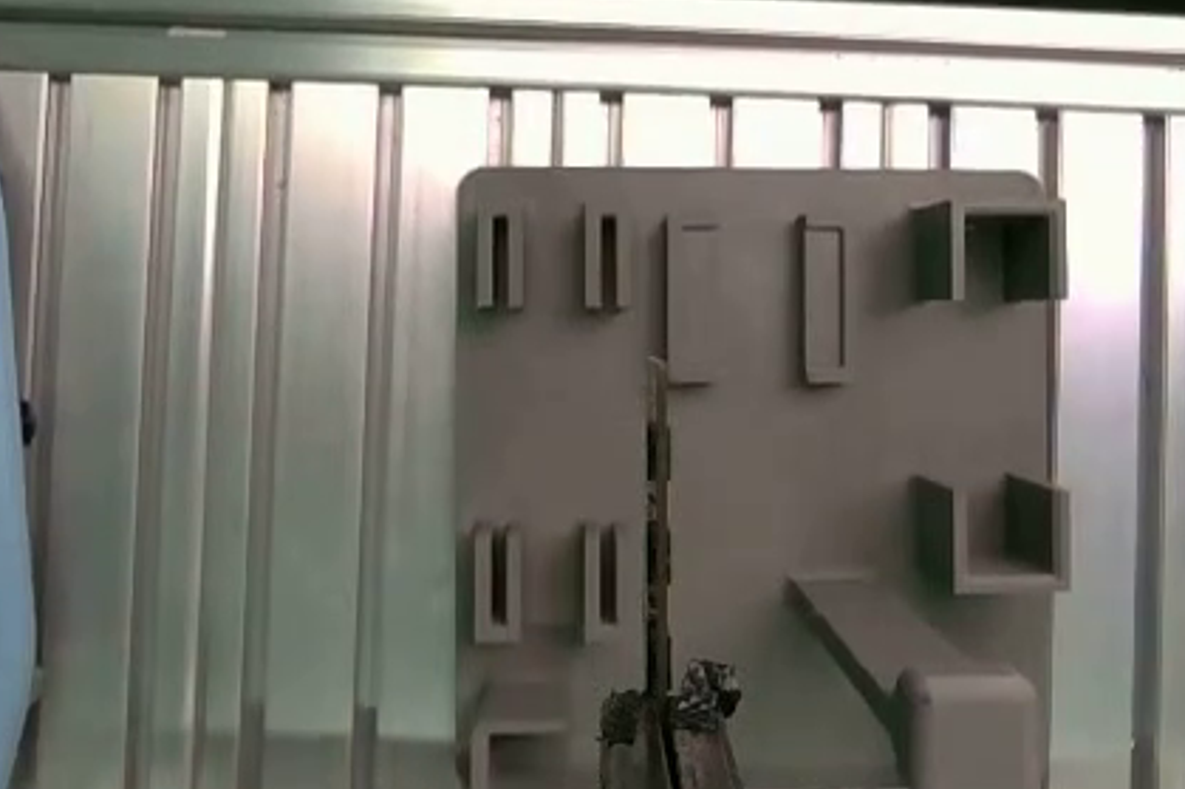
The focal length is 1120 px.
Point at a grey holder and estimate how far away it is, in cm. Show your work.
Position in the image: (847, 323)
Endpoints: (459, 490), (1061, 490)
Size in pixels = 1061 - 459 = 602 px
Actual size ≈ 19.9 cm
Depth = focal length · actual size / size in pixels = 1120 · 19.9 / 602 = 37.0 cm
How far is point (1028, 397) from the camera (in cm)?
39.5
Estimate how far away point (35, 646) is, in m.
0.389
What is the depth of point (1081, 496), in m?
0.399
